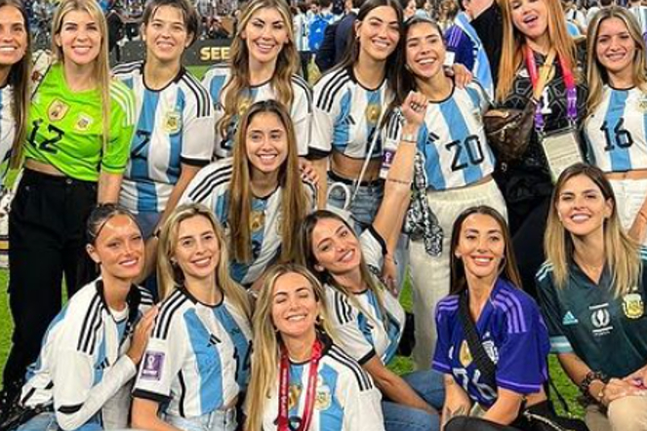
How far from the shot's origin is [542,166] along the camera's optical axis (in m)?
4.43

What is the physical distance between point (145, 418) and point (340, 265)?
910 mm

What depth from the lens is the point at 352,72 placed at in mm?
4565

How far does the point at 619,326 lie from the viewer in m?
3.79

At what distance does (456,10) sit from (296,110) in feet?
20.1

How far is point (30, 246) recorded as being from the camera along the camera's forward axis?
441 centimetres

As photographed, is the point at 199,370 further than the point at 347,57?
No

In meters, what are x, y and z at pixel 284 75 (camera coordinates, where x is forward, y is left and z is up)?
(4.58, 0.17, 0.61)

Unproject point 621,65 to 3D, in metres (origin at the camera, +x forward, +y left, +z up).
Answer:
(4.32, -1.22, 0.62)

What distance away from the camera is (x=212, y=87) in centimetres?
482

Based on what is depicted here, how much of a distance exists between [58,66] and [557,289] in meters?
2.24

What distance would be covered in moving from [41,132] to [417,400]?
6.16 feet

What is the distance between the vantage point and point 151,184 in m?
4.59

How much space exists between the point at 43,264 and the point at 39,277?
0.06 m

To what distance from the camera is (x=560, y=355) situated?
3905mm

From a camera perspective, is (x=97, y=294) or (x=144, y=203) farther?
(x=144, y=203)

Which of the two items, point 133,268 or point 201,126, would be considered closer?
point 133,268

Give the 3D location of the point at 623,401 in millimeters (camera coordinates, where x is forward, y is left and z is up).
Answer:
(3542, -1021, -634)

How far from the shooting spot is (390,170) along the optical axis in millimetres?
4312

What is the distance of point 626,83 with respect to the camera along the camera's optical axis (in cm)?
435

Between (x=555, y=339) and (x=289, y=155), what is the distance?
1242 millimetres
